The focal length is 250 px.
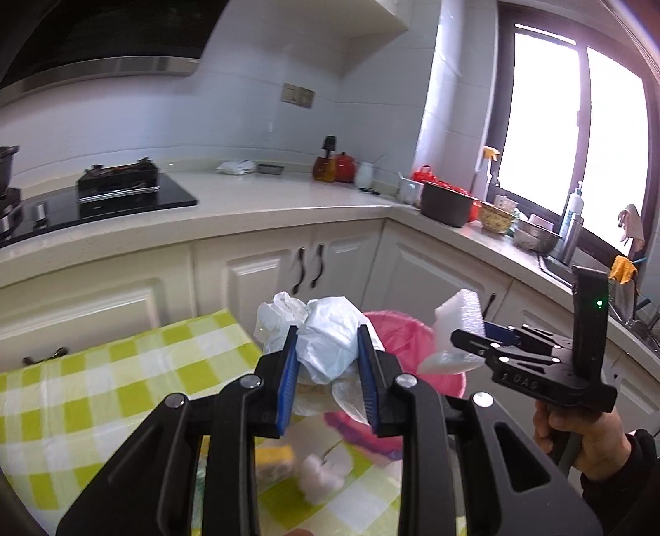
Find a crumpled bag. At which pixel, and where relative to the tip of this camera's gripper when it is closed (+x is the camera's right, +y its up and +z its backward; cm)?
[330, 342], offset (0.1, 0.0, 0.9)

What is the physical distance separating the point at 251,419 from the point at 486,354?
7.82 inches

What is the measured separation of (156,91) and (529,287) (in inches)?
50.72

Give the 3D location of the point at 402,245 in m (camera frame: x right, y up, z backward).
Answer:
(0.232, 0.082, -0.778)

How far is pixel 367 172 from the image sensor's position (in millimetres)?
963

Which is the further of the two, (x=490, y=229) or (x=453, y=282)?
(x=490, y=229)

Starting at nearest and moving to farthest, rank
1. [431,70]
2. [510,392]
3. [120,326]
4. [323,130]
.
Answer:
[120,326], [510,392], [431,70], [323,130]

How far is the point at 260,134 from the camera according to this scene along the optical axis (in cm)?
93.7

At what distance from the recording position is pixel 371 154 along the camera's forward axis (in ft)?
3.328

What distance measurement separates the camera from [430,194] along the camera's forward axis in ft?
2.240

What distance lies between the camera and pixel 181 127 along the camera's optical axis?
693mm

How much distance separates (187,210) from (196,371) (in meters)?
0.266

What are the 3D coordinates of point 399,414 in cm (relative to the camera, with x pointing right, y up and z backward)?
(2.1, -4.4, -6.7)

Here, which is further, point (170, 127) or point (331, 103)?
point (331, 103)

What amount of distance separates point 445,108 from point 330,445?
51.00 inches

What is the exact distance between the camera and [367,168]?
37.74 inches

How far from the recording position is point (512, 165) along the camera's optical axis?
3.245ft

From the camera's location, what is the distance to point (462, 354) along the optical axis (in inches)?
8.35
